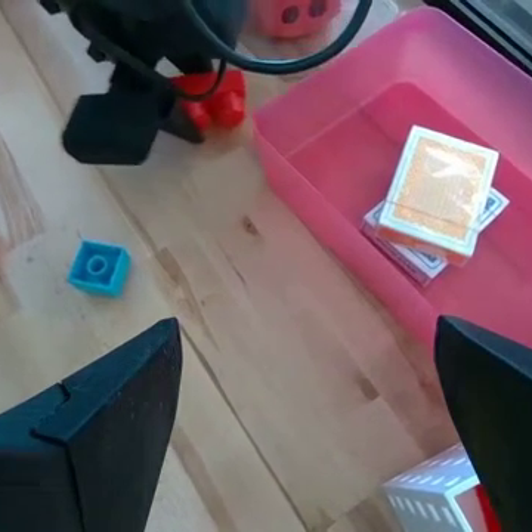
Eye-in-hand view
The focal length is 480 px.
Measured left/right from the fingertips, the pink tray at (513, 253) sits 169 millimetres to the right.
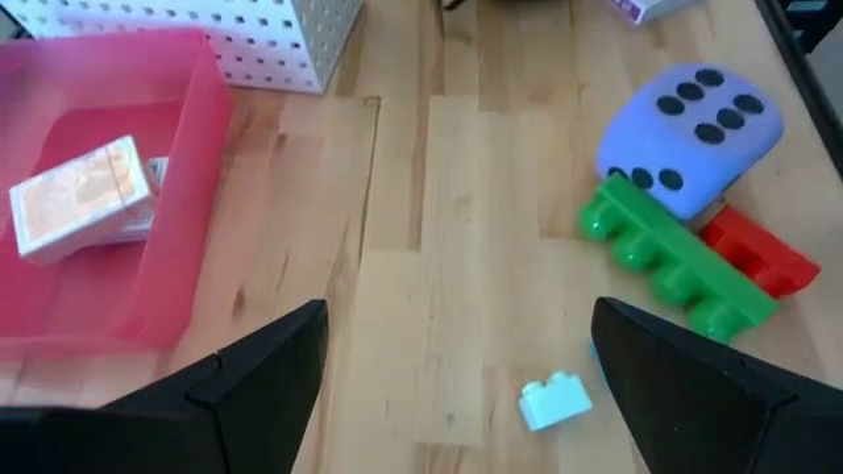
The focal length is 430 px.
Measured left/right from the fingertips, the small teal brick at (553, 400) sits 61 millimetres to the right.
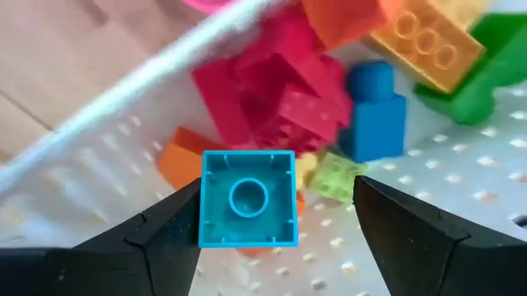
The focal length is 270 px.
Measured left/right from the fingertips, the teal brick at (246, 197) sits 16 millimetres to the left.
